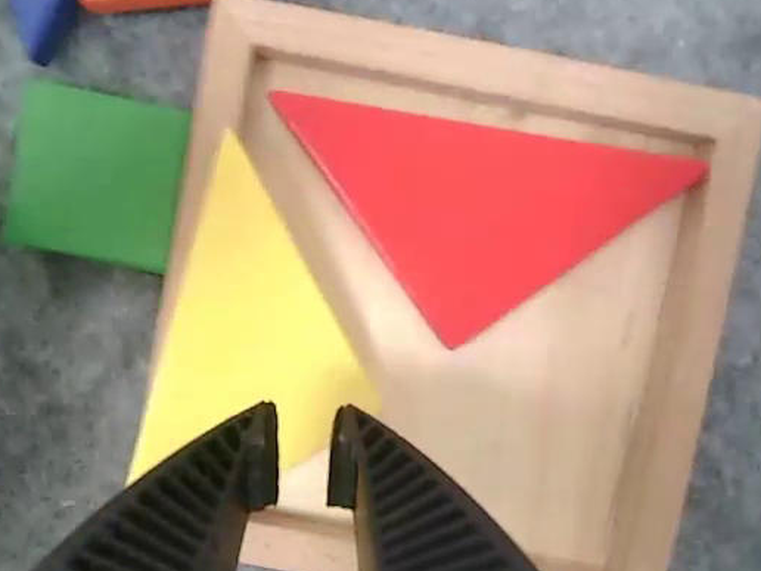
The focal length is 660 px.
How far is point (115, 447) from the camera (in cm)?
15.8
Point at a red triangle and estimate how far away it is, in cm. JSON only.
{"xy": [474, 210], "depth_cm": 14.4}
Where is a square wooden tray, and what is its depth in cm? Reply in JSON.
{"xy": [665, 335], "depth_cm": 15.1}
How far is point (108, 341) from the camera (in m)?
0.155
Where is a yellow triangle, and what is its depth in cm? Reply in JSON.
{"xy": [245, 320], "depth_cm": 14.1}
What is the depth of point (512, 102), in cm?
14.6
